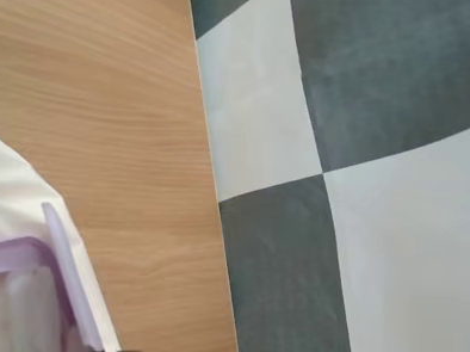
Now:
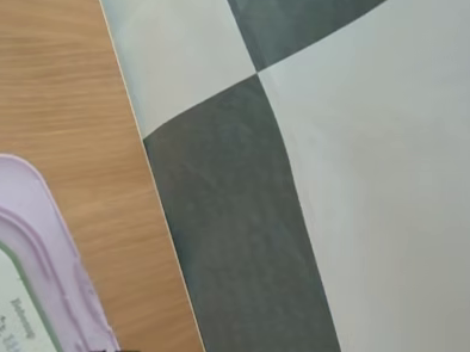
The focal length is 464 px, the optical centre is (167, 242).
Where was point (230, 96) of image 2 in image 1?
[298, 185]
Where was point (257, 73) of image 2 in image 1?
[322, 173]
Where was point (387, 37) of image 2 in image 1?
[424, 171]
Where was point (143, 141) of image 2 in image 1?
[219, 204]
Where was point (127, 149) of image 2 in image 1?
[207, 209]
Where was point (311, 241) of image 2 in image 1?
[346, 305]
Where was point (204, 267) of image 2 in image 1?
[253, 312]
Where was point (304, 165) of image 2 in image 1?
[349, 247]
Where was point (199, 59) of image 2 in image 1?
[278, 153]
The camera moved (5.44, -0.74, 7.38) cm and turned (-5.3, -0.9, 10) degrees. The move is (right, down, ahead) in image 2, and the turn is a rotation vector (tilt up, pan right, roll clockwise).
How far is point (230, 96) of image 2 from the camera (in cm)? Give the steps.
In image 1: (298, 185)
Lens distortion: small
With the camera's turn undone = (298, 185) rotated by (5.3, 0.9, -10) degrees = (292, 117)
Shift in x = 292 - 230 = 62 px
Pixels from centre = 292 - 167 = 125 px
Depth = (focal length * move right - pixels from centre * move ahead) / shift = (464 * 5.44 - 125 * 7.38) / 62 = (2524.16 - 922.5) / 62 = 1601.66 / 62 = 25.8 cm
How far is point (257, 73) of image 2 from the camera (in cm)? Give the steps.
In image 1: (322, 173)
Lens distortion: small
With the camera's turn undone = (322, 173) rotated by (5.3, 0.9, -10) degrees = (315, 101)
Shift in x = 315 - 257 = 58 px
Pixels from centre = 315 - 167 = 148 px
Depth = (focal length * move right - pixels from centre * move ahead) / shift = (464 * 5.44 - 148 * 7.38) / 58 = (2524.16 - 1092.24) / 58 = 1431.92 / 58 = 24.7 cm
